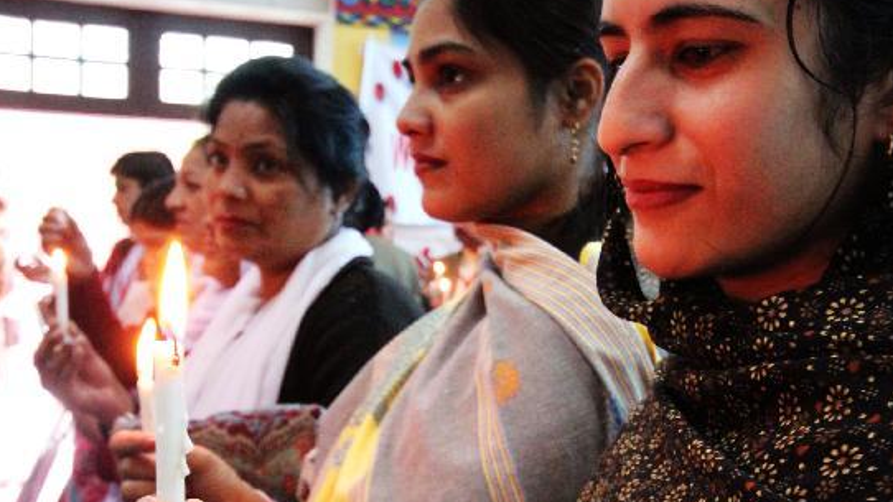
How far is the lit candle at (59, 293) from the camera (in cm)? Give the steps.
Endpoints: (57, 249), (62, 329)
True size ~ 12.2 cm
Apparent size = sqrt((62 - 57)**2 + (329 - 249)**2) = 80 px
Focal length ~ 1110 px
Distance from the camera = focal length * true size / apparent size = 1110 * 12.2 / 80 = 169.3 cm
